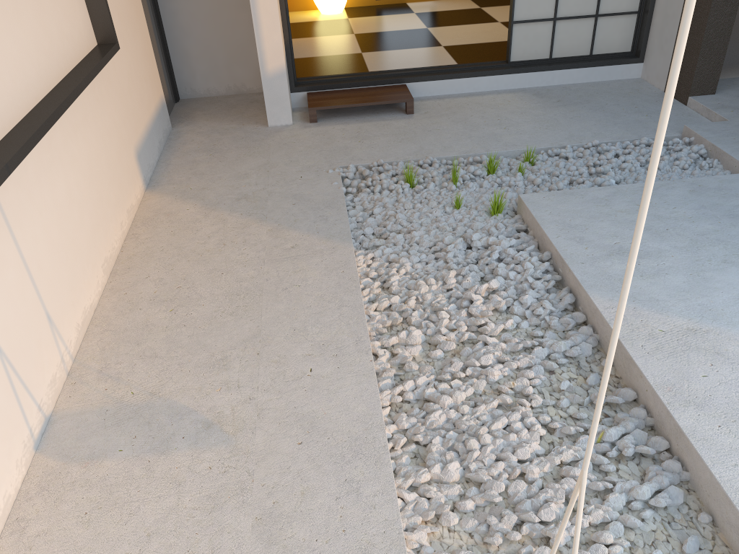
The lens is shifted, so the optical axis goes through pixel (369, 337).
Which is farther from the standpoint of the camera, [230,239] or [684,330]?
[230,239]

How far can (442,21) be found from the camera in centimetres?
594

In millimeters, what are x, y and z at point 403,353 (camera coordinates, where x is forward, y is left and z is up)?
(2303, -124, -57)

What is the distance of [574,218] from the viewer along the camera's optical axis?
2.87 meters

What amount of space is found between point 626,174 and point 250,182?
2031 millimetres

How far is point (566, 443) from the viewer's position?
1925 millimetres

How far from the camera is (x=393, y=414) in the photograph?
2088 millimetres

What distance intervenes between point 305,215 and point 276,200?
247mm

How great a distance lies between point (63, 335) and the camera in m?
2.25

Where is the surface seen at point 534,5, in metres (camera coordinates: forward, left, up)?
(4.40, -1.14, 2.29)

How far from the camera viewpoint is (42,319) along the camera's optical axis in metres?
2.10

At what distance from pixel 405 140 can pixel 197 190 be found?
1.30 m

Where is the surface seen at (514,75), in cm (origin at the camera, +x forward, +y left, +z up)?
(457, -104, 188)

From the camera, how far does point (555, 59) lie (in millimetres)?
4618

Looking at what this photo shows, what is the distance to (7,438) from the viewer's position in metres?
1.81

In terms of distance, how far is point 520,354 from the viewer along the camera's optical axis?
2.28 metres

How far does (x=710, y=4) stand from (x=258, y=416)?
12.1 feet

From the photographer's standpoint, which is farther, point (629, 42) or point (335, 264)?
point (629, 42)

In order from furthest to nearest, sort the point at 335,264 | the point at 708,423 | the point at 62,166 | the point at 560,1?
the point at 560,1, the point at 335,264, the point at 62,166, the point at 708,423

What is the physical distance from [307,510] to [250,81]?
3.99m

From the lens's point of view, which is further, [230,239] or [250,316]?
[230,239]

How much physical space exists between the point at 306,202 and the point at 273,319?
3.38 ft

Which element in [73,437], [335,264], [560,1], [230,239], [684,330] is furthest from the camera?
[560,1]
